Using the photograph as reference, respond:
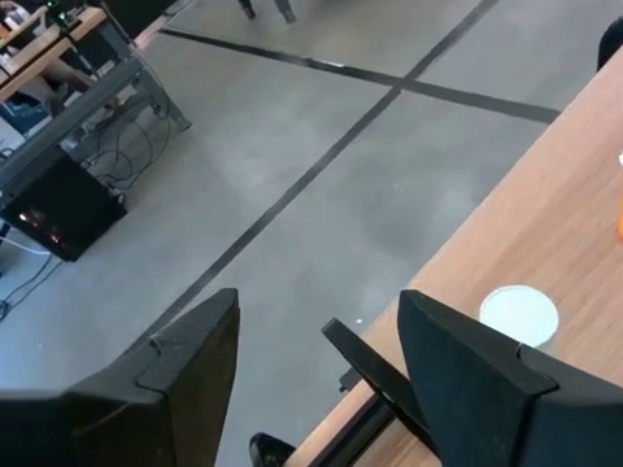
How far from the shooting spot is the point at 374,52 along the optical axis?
89.87 inches

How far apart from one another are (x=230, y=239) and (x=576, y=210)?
5.680 feet

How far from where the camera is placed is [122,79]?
8.101 ft

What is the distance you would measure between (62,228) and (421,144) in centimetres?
195.8

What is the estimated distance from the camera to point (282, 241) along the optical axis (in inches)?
68.32

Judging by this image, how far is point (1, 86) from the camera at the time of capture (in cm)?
217.6

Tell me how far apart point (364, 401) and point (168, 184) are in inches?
89.35

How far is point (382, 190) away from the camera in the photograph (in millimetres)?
1666

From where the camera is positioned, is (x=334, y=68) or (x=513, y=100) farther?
(x=334, y=68)

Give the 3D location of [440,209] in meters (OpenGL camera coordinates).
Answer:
(0.449, 0.084, -1.496)

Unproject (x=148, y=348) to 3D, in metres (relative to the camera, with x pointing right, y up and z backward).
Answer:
(-0.028, -0.019, -0.069)

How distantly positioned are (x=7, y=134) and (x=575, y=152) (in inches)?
121.74

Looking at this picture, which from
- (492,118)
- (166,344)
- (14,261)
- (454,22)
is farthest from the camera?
(14,261)

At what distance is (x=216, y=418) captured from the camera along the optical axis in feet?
0.265

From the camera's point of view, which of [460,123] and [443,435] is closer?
[443,435]

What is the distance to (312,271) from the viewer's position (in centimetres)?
157.9

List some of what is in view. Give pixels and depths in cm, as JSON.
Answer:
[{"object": "white cap", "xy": [518, 315], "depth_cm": 15.9}]

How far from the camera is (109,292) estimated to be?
80.61 inches
